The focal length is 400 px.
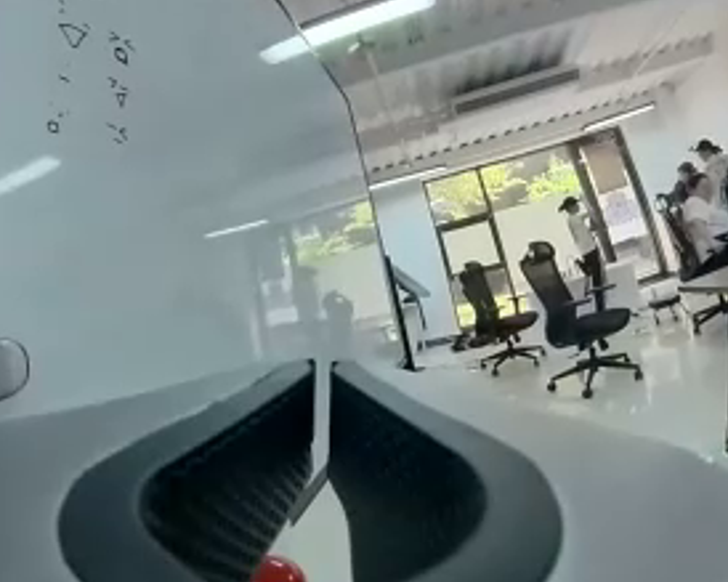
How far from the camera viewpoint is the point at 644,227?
3952 mm

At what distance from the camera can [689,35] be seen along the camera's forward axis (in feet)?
9.723

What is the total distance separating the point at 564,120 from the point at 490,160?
0.921 meters

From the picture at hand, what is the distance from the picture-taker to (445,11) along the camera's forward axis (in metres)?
2.188

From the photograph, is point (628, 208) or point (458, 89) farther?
point (628, 208)

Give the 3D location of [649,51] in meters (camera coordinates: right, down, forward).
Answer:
(3.021, -2.224, 3.174)

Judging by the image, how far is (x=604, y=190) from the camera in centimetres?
398.6

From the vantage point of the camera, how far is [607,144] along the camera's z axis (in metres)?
3.846

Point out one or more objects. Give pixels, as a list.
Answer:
- whiteboard (150, 166)

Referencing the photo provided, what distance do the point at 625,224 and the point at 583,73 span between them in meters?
1.694

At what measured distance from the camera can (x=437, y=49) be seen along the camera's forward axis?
2.467 meters

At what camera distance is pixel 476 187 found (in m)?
4.027

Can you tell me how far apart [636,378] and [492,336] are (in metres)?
1.311

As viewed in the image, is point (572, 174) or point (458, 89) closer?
point (458, 89)

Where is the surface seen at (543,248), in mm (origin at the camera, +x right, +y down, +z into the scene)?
(1197, -242, 2600)

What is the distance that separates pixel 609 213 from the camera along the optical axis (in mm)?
4011

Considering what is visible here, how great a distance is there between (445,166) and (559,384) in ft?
7.691
